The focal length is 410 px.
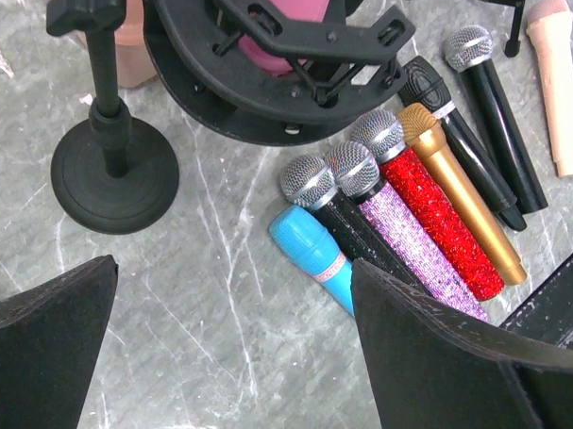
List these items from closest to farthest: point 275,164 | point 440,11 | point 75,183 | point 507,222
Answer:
point 75,183, point 275,164, point 507,222, point 440,11

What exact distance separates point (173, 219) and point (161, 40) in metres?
0.257

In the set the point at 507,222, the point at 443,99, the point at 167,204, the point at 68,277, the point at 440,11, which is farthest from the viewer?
the point at 440,11

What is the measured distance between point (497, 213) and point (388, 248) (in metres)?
0.171

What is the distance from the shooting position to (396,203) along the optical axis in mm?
420

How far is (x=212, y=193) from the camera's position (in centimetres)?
39.1

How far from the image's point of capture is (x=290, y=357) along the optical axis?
1.284 feet

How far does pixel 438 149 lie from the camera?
451mm

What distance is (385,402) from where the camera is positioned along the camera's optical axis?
0.375 feet

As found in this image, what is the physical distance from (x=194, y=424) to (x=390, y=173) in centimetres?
30.8

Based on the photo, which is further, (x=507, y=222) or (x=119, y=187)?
(x=507, y=222)

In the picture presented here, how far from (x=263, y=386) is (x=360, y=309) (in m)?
0.275

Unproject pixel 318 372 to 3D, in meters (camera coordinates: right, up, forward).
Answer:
(0.031, -0.155, 0.399)

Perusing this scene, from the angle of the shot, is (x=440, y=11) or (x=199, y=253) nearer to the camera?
(x=199, y=253)

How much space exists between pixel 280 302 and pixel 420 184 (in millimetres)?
190

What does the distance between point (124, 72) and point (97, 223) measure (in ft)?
0.436

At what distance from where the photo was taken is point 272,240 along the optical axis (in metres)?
0.405

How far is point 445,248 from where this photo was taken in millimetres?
445

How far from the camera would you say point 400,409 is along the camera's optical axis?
0.337 feet

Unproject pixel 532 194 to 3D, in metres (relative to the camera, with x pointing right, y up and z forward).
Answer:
(0.286, 0.023, 0.500)

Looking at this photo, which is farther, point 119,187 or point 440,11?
point 440,11

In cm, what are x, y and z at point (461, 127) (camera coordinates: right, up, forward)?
(19.3, 9.6, 47.2)

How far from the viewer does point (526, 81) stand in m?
0.574
